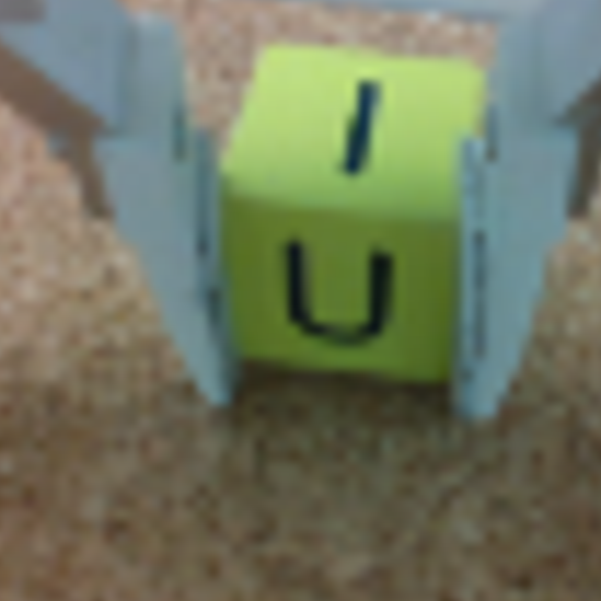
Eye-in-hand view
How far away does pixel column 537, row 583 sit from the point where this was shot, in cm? approx. 16 centimeters
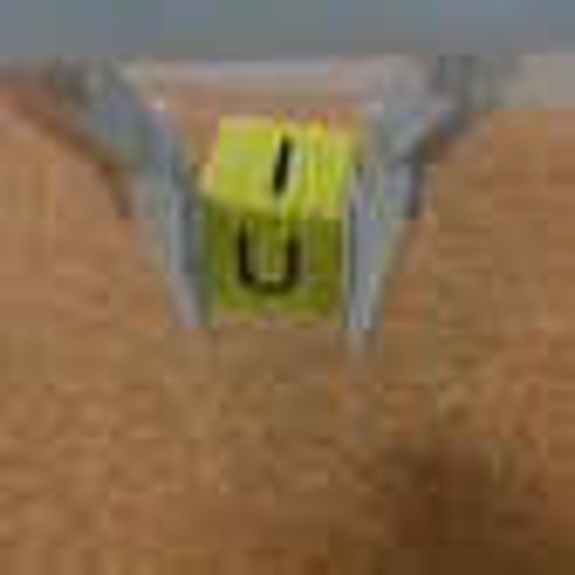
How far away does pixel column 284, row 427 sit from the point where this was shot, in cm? approx. 29 centimeters
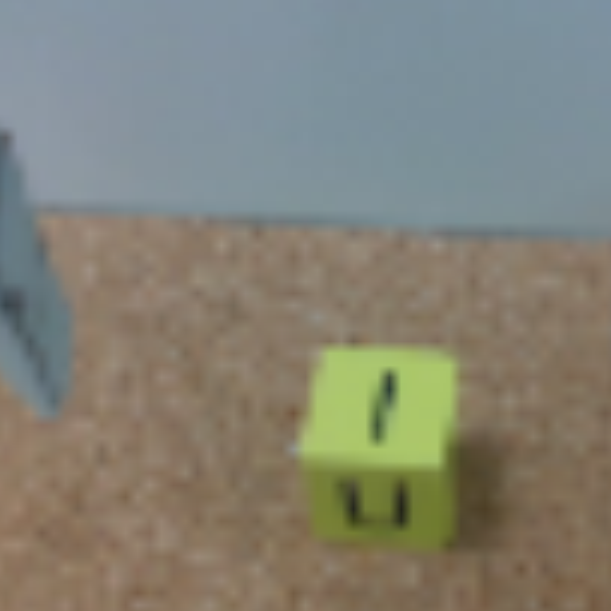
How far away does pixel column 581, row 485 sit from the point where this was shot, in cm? approx. 31 centimeters
